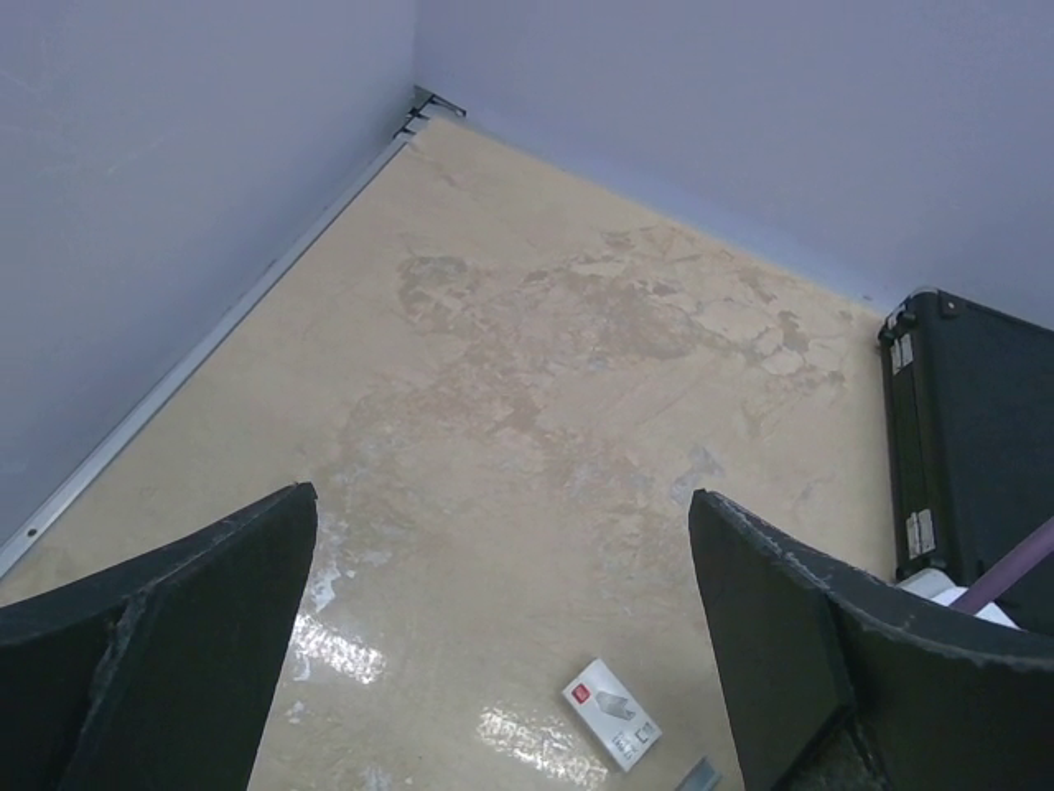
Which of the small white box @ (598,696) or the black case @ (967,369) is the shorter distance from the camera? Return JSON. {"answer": "small white box"}
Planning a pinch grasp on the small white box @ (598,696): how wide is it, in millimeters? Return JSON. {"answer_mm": 29}
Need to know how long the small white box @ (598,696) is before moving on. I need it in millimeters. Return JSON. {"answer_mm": 53}
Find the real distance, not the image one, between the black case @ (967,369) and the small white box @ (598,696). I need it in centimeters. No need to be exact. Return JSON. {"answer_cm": 39}
